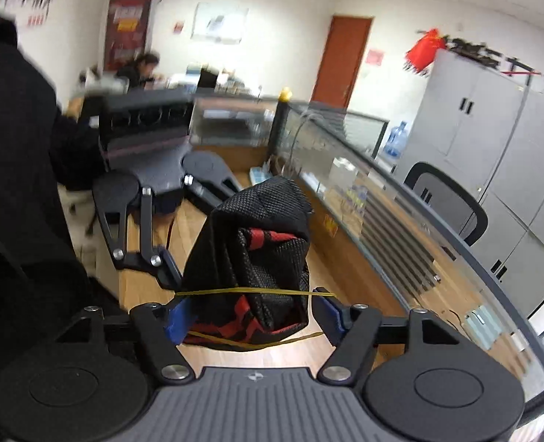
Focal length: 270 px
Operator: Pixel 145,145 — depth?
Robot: approximately 226mm
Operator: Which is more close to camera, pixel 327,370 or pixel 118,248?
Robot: pixel 327,370
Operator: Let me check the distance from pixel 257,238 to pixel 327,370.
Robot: approximately 64mm
